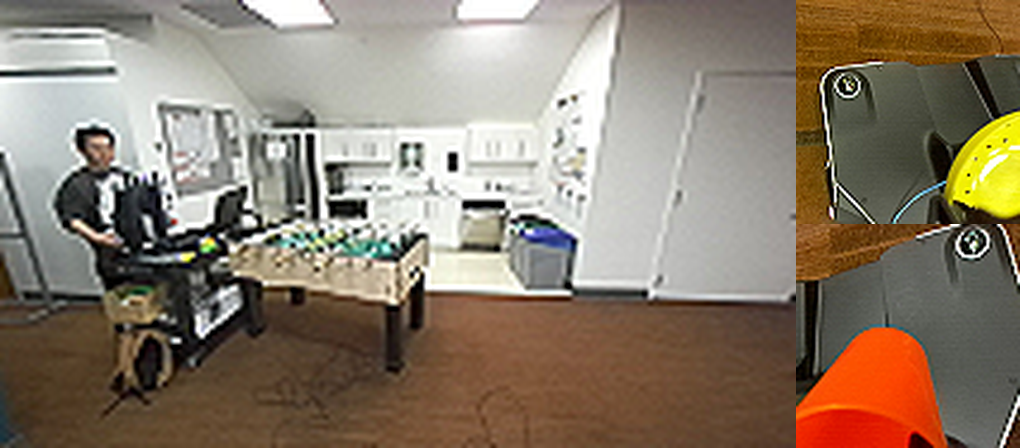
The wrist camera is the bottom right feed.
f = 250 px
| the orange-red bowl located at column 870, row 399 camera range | 10.1cm |
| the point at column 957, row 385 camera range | 39.9cm |
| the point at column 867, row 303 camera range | 53.1cm |
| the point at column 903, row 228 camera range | 68.0cm |
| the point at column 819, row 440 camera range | 12.1cm |
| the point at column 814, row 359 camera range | 52.7cm |
